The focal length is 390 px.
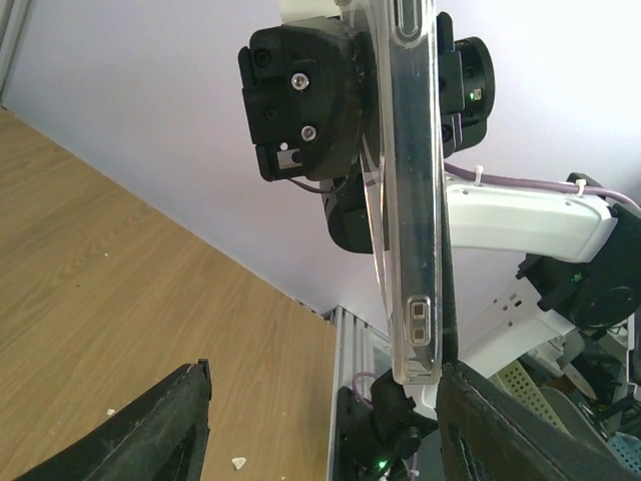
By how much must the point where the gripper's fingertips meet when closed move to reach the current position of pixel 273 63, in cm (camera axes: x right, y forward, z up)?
(-2.1, 8.4, 11.7)

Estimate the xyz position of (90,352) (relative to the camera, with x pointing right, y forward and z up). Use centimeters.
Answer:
(-24.8, 42.3, -11.7)

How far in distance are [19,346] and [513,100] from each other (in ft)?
2.349

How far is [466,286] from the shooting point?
0.766m

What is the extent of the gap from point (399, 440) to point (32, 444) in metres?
0.375

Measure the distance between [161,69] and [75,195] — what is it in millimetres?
238

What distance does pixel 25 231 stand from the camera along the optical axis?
480mm

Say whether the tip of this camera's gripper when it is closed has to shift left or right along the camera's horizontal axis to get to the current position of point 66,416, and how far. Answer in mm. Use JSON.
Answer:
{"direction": "left", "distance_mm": 238}

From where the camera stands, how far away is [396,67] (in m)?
0.087

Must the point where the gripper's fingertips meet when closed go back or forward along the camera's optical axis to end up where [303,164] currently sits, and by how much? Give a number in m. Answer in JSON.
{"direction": "forward", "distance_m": 0.085}

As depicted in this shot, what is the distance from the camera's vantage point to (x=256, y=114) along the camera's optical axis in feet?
0.619

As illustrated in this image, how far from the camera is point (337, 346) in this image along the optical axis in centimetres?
71.7

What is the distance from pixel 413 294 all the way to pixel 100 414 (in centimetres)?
40.2

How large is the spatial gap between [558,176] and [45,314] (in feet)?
2.509

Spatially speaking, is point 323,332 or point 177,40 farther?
point 323,332

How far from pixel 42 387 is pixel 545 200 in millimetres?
483

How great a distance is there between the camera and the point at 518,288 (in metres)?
0.425

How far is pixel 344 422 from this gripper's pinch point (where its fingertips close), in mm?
534

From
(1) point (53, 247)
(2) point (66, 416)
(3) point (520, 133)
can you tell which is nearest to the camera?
(2) point (66, 416)

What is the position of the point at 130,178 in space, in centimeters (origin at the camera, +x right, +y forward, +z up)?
(-34.3, 71.1, 12.0)

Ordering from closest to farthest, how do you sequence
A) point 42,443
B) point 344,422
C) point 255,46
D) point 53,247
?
point 255,46
point 42,443
point 53,247
point 344,422

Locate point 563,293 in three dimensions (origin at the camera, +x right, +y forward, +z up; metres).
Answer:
(0.233, 0.371, -0.046)

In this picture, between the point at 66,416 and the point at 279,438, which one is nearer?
the point at 66,416

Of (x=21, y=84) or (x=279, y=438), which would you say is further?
(x=21, y=84)

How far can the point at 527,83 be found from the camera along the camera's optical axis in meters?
0.595

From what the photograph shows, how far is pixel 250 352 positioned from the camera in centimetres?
57.4

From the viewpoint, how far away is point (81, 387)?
0.392m
